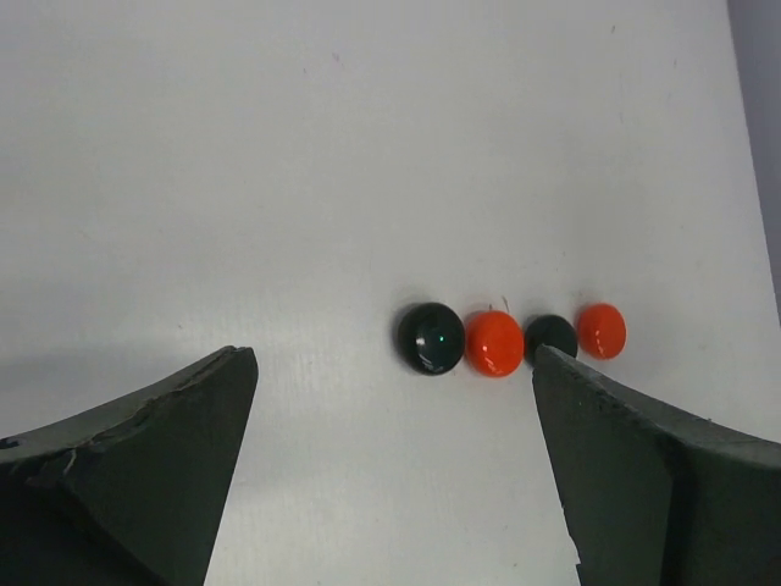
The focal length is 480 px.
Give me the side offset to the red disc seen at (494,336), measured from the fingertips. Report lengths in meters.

My estimate is 0.072 meters right.

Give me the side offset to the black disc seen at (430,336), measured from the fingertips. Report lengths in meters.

My estimate is 0.024 meters right.

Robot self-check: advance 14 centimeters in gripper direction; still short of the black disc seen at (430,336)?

no

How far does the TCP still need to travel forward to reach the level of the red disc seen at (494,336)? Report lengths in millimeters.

114 millimeters more.

